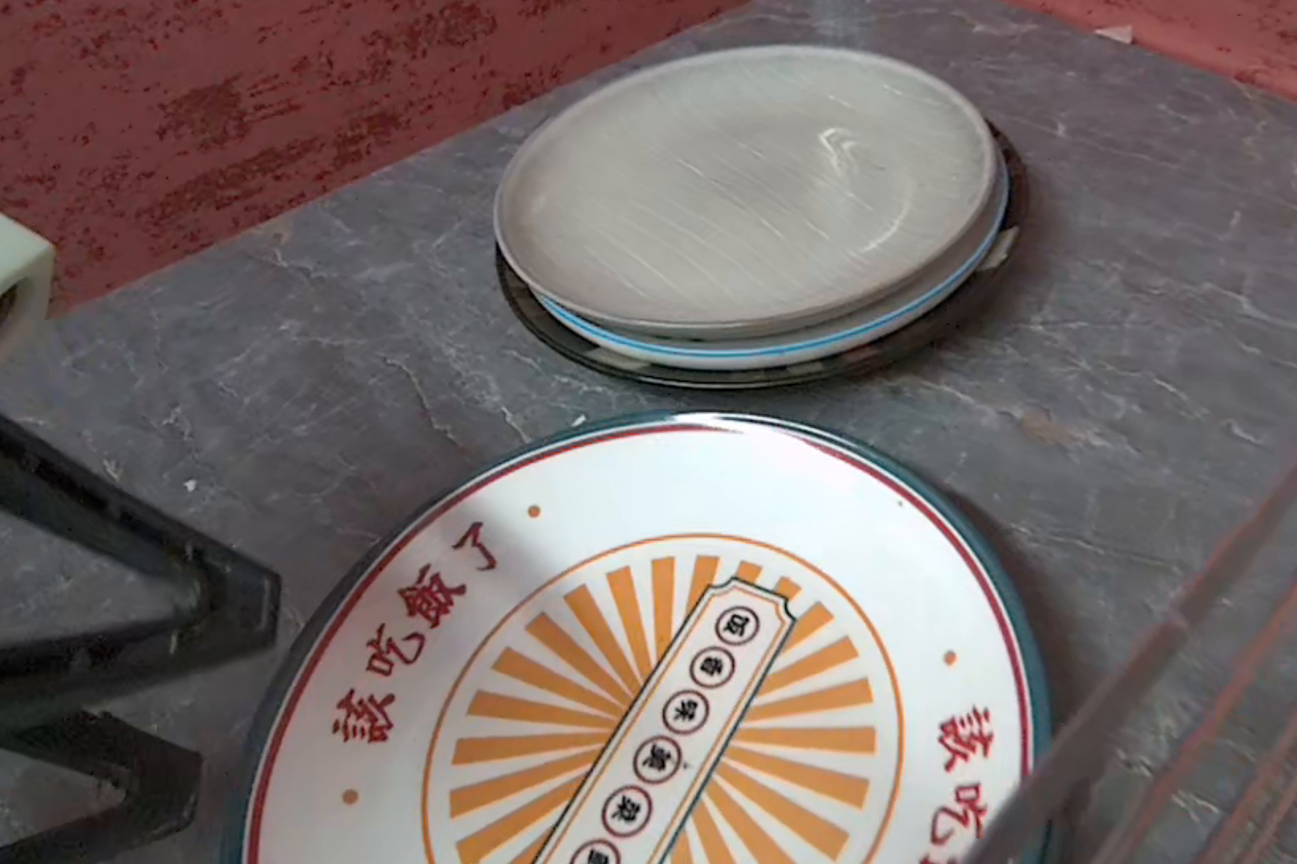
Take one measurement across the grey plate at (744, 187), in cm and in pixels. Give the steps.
Physical size ≈ 20.3 cm
Edges: (496, 238), (993, 147)
Size in pixels = √((993 - 496)² + (238 - 147)²) = 505 px
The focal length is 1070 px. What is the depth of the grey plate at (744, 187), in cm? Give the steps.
Distance from the camera = focal length × physical size / size in pixels = 1070 × 20.3 / 505 = 43.0 cm
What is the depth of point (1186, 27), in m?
0.594
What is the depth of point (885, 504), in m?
0.317
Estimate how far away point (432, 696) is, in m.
0.293
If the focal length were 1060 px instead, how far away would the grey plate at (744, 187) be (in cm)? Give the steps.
Distance from the camera = focal length × physical size / size in pixels = 1060 × 20.3 / 505 = 42.6 cm
